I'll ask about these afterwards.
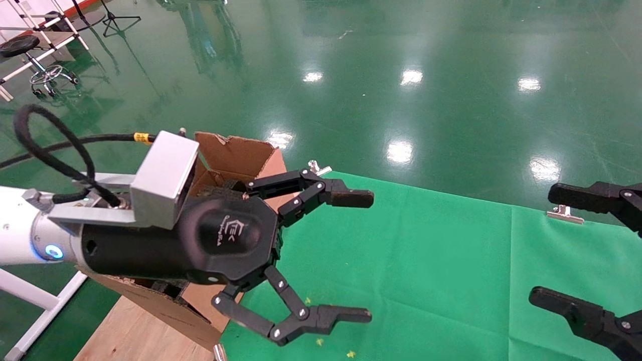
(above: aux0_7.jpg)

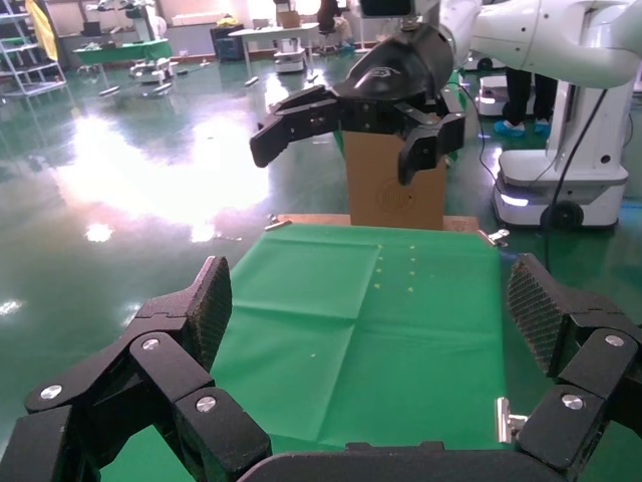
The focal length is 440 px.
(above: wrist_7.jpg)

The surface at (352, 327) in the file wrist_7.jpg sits 772 millimetres from the camera.
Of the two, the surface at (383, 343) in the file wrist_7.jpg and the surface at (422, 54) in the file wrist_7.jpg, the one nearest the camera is the surface at (422, 54) in the file wrist_7.jpg.
